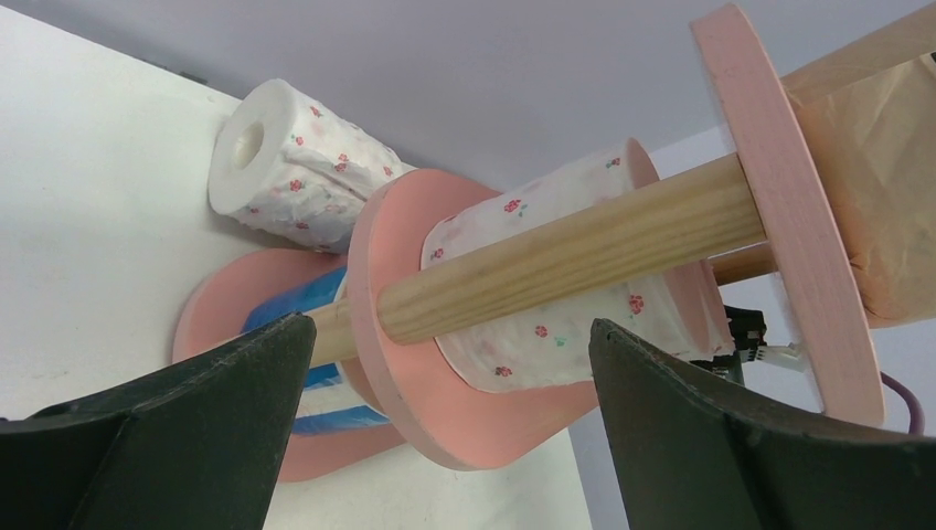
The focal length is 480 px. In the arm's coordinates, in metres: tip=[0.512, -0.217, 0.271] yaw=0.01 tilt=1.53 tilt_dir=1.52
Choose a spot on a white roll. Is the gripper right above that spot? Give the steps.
White roll: pixel (300, 166)
Where the gripper would land: (90, 443)
Error right in the image ~ 0.020 m
Error up in the image ~ 0.184 m
Image right, in the arm's axes = (cos(yaw), sin(yaw)) = (cos(0.01), sin(0.01)) = (1.000, 0.010)
Image up, in the arm's axes = (-sin(yaw), cos(yaw)) = (-0.010, 1.000)
Move = error right * image right + error up * image up = 0.020 * (1.000, 0.010) + 0.184 * (-0.010, 1.000) = (0.018, 0.184) m
Goal = tip + move = (0.512, -0.217) + (0.018, 0.184) = (0.530, -0.033) m
Length of the move = sqrt(0.018**2 + 0.184**2) = 0.185 m
Lined up (within 0.02 m)? 0.185 >= 0.02, so no
